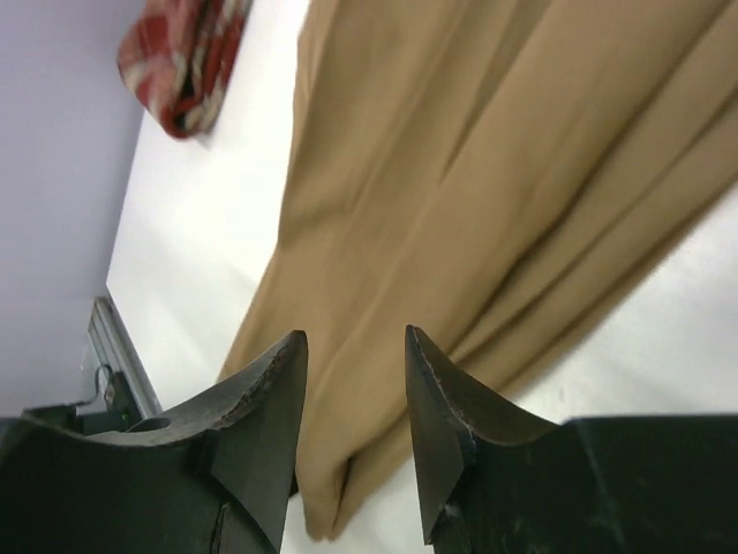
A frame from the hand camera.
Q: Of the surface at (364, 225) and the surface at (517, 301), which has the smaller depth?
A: the surface at (517, 301)
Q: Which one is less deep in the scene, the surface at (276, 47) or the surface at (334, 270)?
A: The surface at (334, 270) is in front.
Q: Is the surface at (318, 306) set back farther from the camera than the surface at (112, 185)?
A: No
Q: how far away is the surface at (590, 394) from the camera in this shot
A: I'd say 8.1 inches.
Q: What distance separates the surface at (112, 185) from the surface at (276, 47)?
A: Roughly 17.9 inches in a straight line.
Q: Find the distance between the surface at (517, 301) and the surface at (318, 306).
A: Estimated: 6.3 inches.
